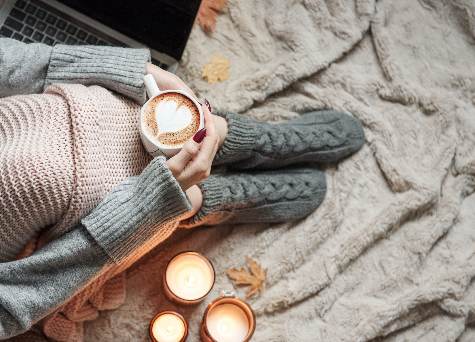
Query: How much distance lies between the ribbed sleeve cuff near (137,210) and the copper candle holder near (189,279), point to point? Answer in centimetres.
Result: about 19.2 cm
Query: Before I do anything, I need to know how wide the copper candle holder near (189,279) is. Answer in centimetres.
Result: about 7.7 cm
Query: I'm about to grab the lit candle near (188,278). How wide is it? Answer in centimetres.
Result: about 7.6 cm
